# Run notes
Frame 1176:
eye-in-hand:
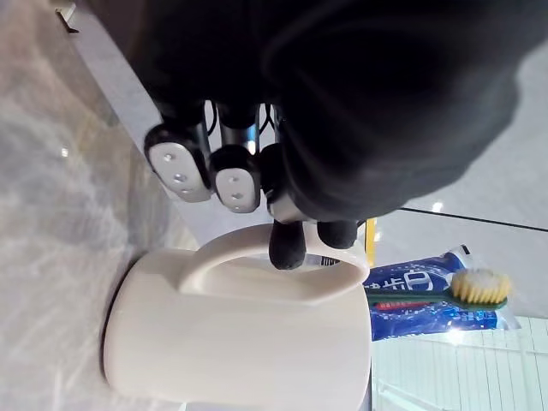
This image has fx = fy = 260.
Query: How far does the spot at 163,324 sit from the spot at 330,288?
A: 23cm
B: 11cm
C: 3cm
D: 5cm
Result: B
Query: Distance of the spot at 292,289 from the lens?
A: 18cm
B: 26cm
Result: A
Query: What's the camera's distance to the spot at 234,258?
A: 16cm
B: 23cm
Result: A
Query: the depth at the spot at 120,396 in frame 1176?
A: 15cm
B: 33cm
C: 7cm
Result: A
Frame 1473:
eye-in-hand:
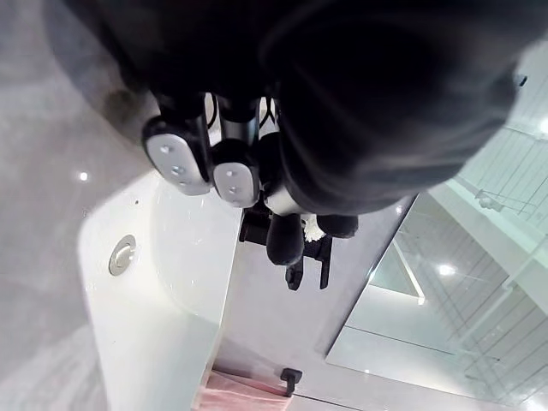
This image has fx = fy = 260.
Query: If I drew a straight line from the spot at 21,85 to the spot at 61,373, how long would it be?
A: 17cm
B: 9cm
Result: B
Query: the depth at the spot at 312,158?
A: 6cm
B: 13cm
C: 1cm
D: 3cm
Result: A
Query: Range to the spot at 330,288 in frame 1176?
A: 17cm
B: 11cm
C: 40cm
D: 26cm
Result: A
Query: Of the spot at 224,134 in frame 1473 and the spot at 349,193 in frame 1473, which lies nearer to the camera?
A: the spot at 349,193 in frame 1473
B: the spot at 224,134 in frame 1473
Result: A
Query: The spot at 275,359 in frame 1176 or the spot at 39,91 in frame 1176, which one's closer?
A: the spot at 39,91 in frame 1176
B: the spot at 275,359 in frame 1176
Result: A
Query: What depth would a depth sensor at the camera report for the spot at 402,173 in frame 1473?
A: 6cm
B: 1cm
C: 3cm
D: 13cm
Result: A
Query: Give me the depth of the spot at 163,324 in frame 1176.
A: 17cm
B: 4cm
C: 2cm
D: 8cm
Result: A
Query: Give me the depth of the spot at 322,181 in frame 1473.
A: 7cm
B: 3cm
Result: A
